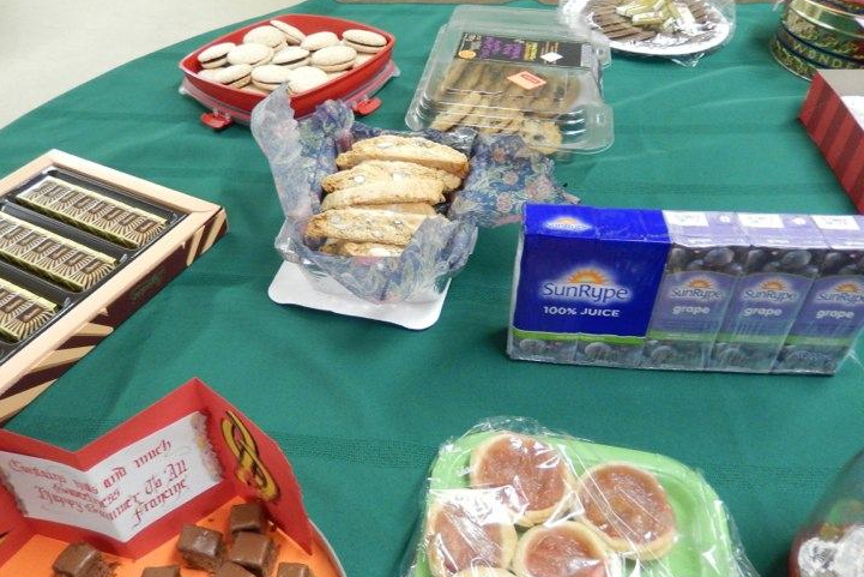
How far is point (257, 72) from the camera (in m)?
0.862
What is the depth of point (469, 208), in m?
0.575
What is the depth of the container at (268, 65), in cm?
88.8
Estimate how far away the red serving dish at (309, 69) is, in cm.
88.8
